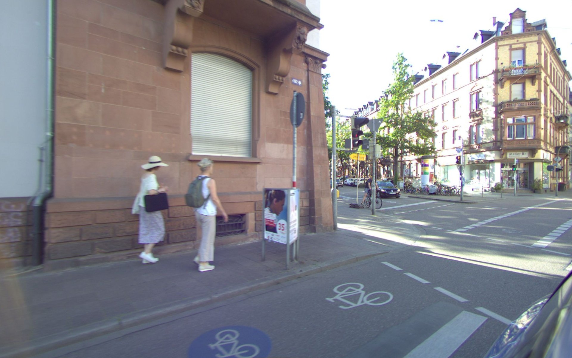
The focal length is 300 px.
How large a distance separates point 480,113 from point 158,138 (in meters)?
39.1

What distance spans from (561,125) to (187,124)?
1921 inches

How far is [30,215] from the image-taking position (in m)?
4.71

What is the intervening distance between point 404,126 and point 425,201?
20.6 meters

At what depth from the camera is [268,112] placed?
286 inches

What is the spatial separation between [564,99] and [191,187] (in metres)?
55.0

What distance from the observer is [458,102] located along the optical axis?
128 feet

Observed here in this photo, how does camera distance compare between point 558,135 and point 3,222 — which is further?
point 558,135

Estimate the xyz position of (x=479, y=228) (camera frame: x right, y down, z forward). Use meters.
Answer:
(6.03, 1.55, 9.03)

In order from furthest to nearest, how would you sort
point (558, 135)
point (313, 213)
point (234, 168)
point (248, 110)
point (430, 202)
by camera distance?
point (558, 135) > point (430, 202) > point (313, 213) > point (248, 110) > point (234, 168)

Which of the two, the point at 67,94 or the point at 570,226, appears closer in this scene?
the point at 67,94

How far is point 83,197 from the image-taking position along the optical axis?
4.77 m

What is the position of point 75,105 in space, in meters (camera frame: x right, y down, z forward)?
(-3.32, -1.08, 4.75)

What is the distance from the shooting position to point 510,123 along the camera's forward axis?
30974mm

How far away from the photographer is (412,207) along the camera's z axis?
1590cm

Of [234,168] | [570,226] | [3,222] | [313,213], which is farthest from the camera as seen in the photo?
[570,226]

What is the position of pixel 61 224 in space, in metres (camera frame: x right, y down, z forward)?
(-3.40, 0.72, 4.56)

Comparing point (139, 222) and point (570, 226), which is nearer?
point (139, 222)

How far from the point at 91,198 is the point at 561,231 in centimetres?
1153

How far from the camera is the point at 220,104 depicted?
263 inches

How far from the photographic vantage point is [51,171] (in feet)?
15.6

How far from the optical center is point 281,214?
4.93 m

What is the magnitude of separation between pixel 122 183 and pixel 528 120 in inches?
1502
